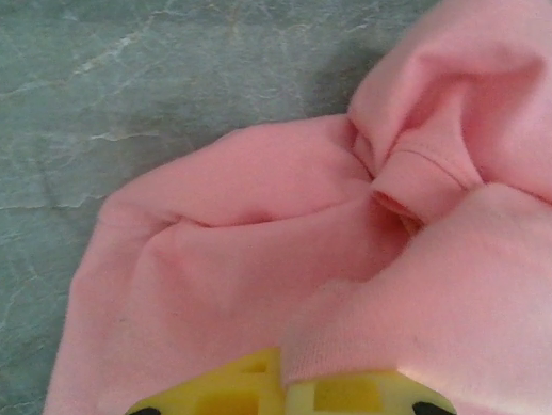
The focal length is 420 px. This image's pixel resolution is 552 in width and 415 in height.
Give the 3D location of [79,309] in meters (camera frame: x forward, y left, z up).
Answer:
(0.151, 0.070, -0.037)

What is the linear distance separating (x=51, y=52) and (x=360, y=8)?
11.8 centimetres

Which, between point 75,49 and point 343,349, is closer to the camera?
point 343,349

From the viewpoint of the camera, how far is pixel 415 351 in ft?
0.252

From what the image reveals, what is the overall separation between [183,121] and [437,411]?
13.0 cm

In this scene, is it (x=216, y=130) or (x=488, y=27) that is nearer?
(x=488, y=27)

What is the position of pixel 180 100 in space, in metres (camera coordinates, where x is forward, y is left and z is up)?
(0.157, 0.036, 0.040)

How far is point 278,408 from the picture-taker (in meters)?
0.066

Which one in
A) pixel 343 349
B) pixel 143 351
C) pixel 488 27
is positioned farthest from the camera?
pixel 143 351

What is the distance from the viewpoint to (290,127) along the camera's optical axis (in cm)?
15.8

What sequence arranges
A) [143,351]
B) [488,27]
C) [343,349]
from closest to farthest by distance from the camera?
1. [343,349]
2. [488,27]
3. [143,351]

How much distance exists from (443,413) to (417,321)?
20 millimetres

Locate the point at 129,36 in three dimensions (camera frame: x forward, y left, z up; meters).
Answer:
(0.150, 0.053, 0.061)

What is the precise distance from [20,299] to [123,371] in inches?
1.92

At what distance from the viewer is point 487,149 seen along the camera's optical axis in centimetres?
12.1

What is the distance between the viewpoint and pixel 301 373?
0.231ft

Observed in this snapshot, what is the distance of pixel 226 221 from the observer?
152 millimetres

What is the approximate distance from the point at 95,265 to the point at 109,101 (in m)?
0.059

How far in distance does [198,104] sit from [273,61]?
3.4 centimetres

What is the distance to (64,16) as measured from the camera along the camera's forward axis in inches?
5.65

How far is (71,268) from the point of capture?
0.519 ft

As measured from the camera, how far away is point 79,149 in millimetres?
152
